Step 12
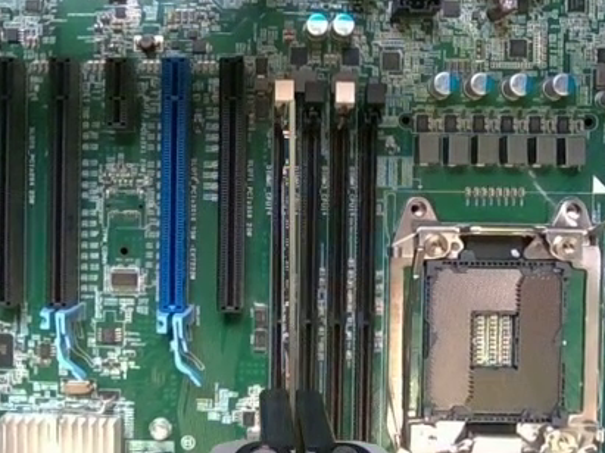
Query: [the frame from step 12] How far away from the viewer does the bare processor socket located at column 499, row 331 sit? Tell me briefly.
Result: Approximately 0.220 m.
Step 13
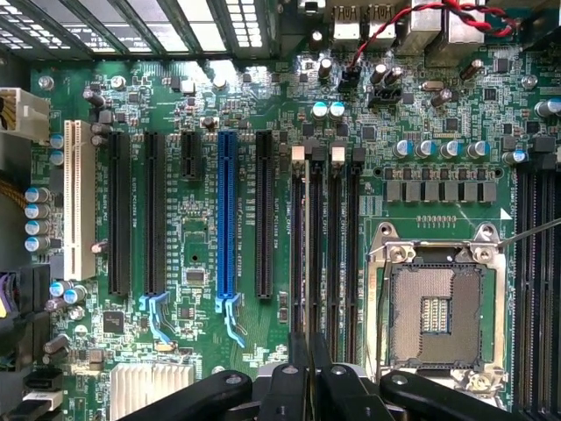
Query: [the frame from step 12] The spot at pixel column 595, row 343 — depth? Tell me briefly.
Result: About 0.223 m.
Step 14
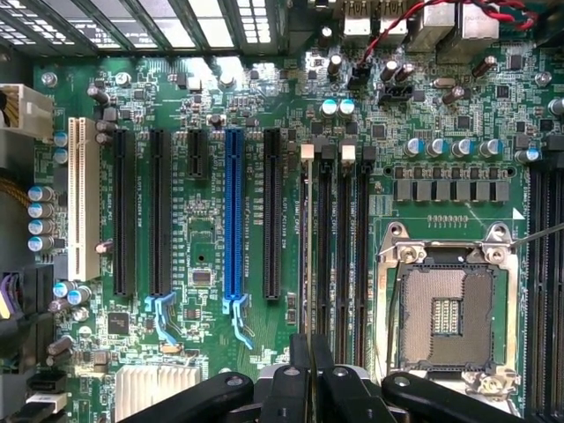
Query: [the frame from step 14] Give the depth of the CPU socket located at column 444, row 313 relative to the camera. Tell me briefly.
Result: 0.189 m.
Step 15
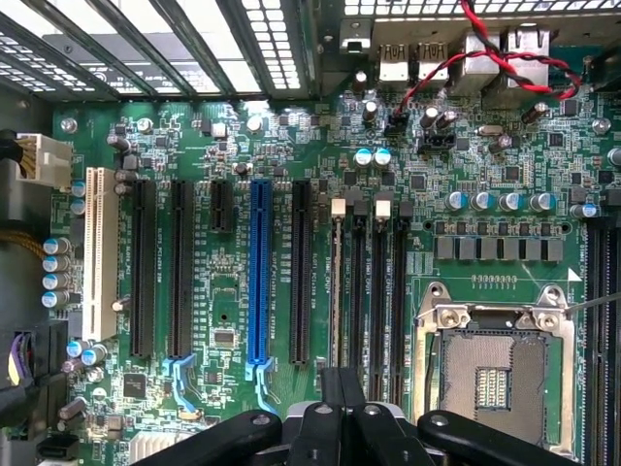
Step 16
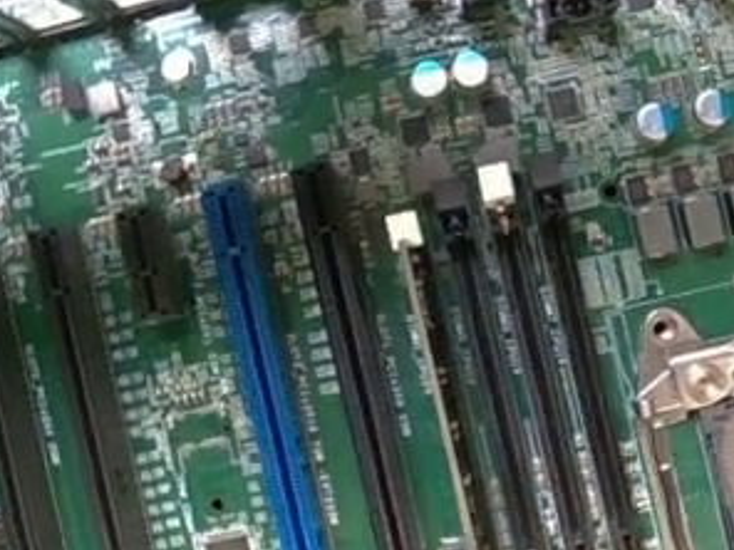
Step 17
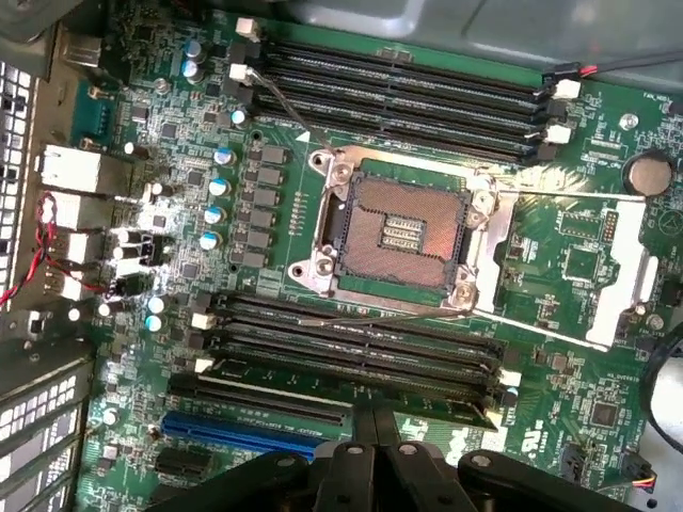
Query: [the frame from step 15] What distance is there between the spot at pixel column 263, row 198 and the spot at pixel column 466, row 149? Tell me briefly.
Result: Roughly 0.103 m in a straight line.
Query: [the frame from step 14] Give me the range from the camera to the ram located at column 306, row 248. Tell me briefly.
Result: It's about 0.190 m away.
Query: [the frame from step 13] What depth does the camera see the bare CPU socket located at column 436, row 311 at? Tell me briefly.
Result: The camera is 0.191 m from the bare CPU socket located at column 436, row 311.
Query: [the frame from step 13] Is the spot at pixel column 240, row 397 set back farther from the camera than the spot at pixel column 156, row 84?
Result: no
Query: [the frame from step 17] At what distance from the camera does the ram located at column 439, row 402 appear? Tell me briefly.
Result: It's roughly 0.206 m from the lens.
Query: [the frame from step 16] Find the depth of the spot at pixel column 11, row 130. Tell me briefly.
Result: Roughly 0.230 m from the viewpoint.
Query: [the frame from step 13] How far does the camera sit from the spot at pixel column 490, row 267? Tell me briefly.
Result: About 0.189 m.
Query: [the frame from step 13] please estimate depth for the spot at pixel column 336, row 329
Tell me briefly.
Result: Depth: 0.192 m.
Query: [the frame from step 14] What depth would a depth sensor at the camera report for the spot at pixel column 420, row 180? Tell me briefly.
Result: It's about 0.187 m away.
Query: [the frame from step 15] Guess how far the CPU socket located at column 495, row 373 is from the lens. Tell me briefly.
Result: 0.187 m.
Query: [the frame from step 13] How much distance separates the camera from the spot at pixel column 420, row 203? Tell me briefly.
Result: The spot at pixel column 420, row 203 sits about 0.191 m away.
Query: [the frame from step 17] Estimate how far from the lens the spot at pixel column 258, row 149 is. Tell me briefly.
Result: 0.207 m from the camera.
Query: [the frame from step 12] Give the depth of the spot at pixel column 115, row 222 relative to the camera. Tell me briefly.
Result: Around 0.209 m.
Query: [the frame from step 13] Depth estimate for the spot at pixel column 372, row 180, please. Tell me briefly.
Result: About 0.192 m.
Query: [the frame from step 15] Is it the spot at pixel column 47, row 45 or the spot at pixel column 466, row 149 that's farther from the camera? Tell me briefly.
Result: Farther: the spot at pixel column 466, row 149
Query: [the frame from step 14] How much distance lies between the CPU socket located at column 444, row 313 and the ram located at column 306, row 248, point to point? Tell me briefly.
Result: 0.084 m
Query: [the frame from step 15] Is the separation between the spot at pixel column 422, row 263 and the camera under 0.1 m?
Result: no
